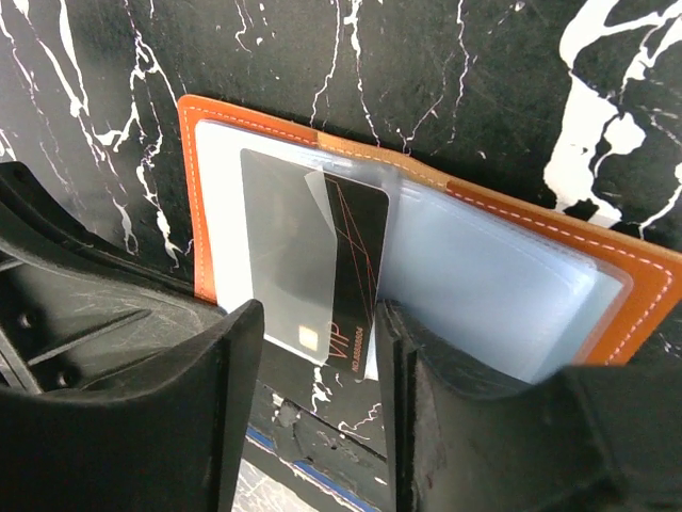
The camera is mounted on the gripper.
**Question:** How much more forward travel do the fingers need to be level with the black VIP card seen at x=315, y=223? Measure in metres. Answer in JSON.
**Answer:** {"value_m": 0.014}

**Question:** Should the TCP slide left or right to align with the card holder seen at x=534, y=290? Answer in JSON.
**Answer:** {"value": "right"}

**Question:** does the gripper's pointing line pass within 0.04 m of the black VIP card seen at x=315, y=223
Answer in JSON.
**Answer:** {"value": true}

